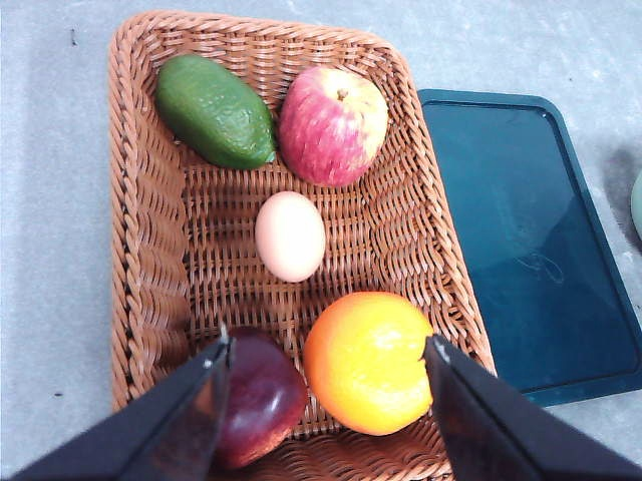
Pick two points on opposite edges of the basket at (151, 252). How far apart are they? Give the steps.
Physical size: about 19.8 cm
Opposite edges: (113, 212), (439, 177)
Size in the image = sqrt((439 - 113)^2 + (212 - 177)^2) = 328 px
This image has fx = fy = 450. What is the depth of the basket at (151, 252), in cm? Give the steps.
Distance from the camera = focal length * physical size / size in the image = 450 * 19.8 / 328 = 27.2 cm
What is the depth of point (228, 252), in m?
0.301
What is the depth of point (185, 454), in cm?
9.3
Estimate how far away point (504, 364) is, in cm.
33.4
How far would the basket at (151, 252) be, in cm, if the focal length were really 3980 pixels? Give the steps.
Distance from the camera = focal length * physical size / size in the image = 3980 * 19.8 / 328 = 240.3 cm
